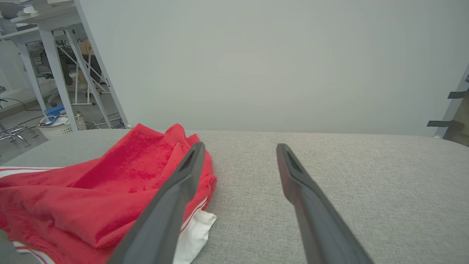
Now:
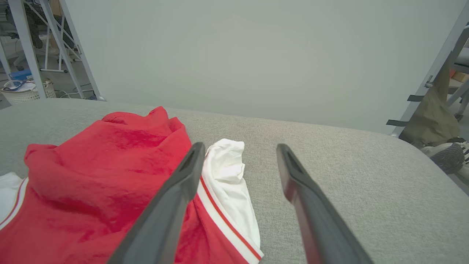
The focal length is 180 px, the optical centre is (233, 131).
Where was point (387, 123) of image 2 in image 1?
[428, 125]
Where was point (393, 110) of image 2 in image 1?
[432, 111]
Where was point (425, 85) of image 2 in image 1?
[466, 79]
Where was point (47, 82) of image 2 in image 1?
[78, 115]
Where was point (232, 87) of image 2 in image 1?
[255, 103]
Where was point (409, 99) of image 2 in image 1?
[449, 96]
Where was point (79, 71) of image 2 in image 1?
[105, 102]
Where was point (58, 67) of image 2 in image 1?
[87, 100]
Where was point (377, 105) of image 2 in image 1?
[414, 106]
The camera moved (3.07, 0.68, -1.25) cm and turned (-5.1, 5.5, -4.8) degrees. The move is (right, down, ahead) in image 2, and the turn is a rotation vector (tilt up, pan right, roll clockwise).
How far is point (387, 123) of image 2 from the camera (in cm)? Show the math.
Match in image 1: (428, 125)
Lens distortion: too large to triangulate
Depth ~ 60.3 cm
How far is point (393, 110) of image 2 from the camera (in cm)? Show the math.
Match in image 1: (432, 111)
Lens distortion: too large to triangulate
Depth ~ 57.7 cm
